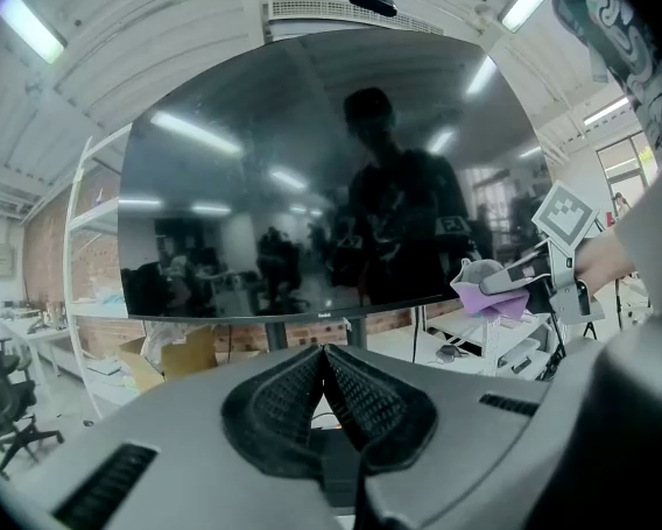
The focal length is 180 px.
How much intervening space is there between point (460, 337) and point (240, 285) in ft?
3.808

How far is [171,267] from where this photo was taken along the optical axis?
0.328 m

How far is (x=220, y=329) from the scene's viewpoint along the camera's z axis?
3.515ft

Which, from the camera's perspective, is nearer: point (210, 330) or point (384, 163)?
point (384, 163)

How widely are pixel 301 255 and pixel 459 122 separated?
43.1 centimetres

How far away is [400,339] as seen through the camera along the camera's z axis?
1039 mm

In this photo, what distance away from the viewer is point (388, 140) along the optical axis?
0.909ft

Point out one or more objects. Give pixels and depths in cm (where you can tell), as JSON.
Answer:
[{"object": "white shelf", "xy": [83, 270]}, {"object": "TV screen", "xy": [311, 174], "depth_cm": 29.3}]

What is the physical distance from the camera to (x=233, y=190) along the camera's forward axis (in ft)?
1.003

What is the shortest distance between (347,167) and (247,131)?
23.3cm

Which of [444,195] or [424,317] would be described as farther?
[424,317]

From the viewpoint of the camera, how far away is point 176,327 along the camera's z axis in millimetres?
554

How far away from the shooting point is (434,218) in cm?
28.6

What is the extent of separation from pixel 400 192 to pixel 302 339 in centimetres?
111.7

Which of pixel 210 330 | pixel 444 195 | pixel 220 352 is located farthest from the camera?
pixel 220 352

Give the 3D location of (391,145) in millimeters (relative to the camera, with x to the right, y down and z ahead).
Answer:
(113, -220, 278)

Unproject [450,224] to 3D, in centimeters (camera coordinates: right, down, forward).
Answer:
(22.0, -7.4, 28.5)

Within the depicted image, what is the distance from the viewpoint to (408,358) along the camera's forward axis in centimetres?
78.6
